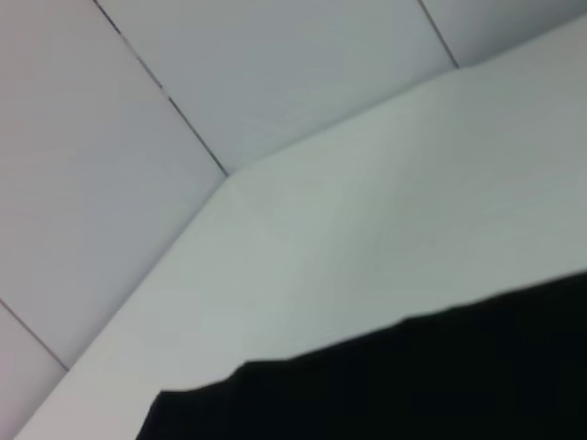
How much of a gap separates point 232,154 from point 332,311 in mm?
559

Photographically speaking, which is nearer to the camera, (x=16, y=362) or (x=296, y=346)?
(x=296, y=346)

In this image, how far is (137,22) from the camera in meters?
1.077

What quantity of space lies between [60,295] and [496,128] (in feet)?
1.750

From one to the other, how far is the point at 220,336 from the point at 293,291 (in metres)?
0.082

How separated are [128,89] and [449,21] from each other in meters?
0.442

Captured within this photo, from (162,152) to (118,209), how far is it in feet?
0.392

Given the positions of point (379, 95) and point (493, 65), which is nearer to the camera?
point (493, 65)

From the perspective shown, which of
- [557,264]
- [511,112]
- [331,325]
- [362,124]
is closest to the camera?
[557,264]

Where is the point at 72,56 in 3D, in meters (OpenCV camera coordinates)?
(-0.280, -0.208, 1.034)

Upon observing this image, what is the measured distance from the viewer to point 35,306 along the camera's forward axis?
91.6 cm

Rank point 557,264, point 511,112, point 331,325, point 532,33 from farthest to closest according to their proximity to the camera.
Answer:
point 532,33, point 511,112, point 331,325, point 557,264

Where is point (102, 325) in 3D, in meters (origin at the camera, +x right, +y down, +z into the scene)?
(-0.230, 0.128, 0.971)

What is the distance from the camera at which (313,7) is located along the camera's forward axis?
96.4 cm

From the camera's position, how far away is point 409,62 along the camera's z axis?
0.957m

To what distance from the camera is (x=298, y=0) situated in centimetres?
96.5

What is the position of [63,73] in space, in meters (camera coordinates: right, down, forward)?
(-0.287, -0.183, 1.018)

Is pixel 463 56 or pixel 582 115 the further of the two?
pixel 463 56

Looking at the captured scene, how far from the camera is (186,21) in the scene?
3.433ft

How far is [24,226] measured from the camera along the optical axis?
92.9cm

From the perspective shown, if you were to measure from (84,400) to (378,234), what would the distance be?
0.350 meters

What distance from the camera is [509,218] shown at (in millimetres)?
582

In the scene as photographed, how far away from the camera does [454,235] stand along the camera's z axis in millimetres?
614
